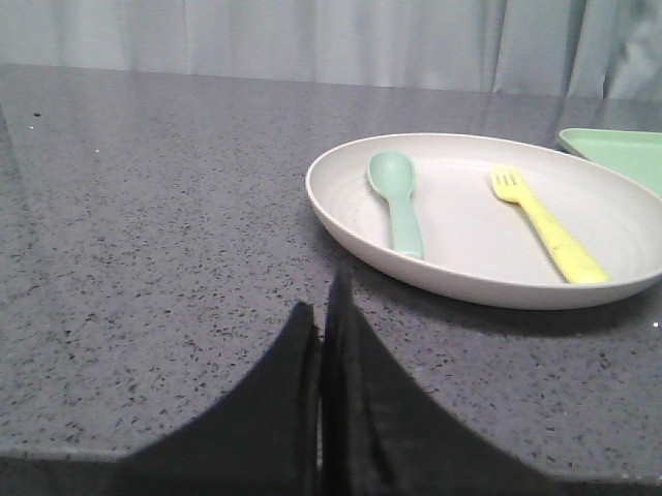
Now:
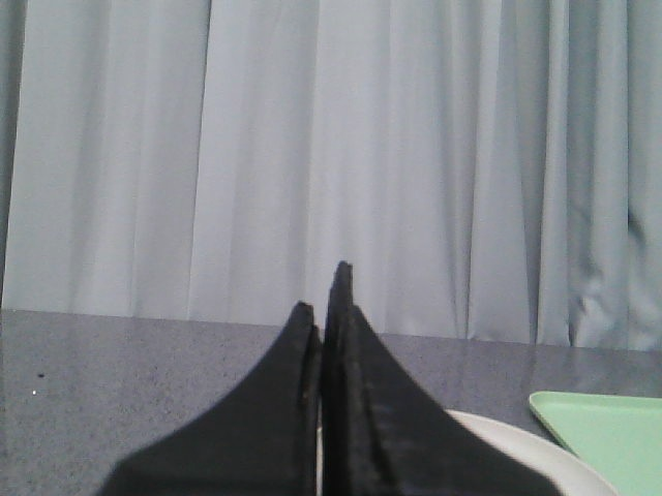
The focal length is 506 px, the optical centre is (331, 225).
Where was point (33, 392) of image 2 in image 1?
[31, 127]
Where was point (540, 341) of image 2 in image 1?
[571, 91]
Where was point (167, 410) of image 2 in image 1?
[174, 144]
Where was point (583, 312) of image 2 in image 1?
[625, 60]
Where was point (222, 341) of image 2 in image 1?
[229, 92]
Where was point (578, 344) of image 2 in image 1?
[612, 95]
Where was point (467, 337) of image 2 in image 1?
[492, 90]
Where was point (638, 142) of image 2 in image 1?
out of view
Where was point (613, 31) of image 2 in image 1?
out of view
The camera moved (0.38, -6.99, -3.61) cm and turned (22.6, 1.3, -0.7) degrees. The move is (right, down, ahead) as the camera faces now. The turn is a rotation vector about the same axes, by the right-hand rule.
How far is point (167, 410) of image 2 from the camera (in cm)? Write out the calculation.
Same point in image 1: (174, 144)
Lens distortion: small
Corrected for the turn = (174, 144) rotated by (-22.6, -1.3, 0.7) degrees = (159, 345)
Parallax in y = 345 - 410 = -65 px
Pixels from centre = 345 - 225 = 120 px
Depth = (focal length · move down - pixels from centre · move ahead) / parallax = (506 · (-6.99) - 120 · (-3.61)) / (-65) = (-3536.94 - (-433.2)) / (-65) = -3103.74 / (-65) = 47.7 cm
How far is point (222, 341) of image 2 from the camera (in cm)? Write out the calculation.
Same point in image 1: (229, 92)
Lens distortion: small
Corrected for the turn = (229, 92) rotated by (-22.6, -1.3, 0.7) degrees = (220, 294)
Parallax in y = 294 - 341 = -47 px
Pixels from centre = 294 - 225 = 69 px
Depth = (focal length · move down - pixels from centre · move ahead) / parallax = (506 · (-6.99) - 69 · (-3.61)) / (-47) = (-3536.94 - (-249.09)) / (-47) = -3287.85 / (-47) = 70.0 cm
